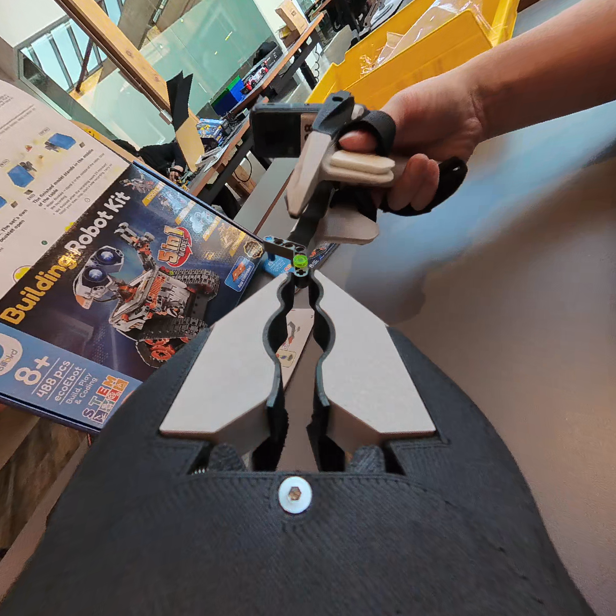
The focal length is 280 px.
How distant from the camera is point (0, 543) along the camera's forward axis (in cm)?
221.4

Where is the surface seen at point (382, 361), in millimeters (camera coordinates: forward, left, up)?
(83, -22, -15)

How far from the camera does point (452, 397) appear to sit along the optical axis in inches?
2.88

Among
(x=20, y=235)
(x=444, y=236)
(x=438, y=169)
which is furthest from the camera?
(x=20, y=235)

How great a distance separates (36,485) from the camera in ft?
7.955

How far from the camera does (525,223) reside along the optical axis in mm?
230

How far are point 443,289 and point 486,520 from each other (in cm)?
21.6

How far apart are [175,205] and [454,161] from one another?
0.357 m

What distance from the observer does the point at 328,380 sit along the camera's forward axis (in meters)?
0.077

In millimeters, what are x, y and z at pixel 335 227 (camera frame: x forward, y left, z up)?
(210, -20, 62)

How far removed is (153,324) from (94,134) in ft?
1.136

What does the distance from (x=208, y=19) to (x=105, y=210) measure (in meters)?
5.987

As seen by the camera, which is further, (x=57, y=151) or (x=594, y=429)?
(x=57, y=151)

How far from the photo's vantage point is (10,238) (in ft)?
1.198

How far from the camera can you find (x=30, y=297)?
1.002 feet

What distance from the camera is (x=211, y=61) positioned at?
168.79 inches

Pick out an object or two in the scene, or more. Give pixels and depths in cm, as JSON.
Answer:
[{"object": "green stud", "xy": [299, 260], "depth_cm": 15.1}, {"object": "grey beam", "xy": [283, 246], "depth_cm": 15.9}]

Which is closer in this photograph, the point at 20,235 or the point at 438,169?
the point at 438,169
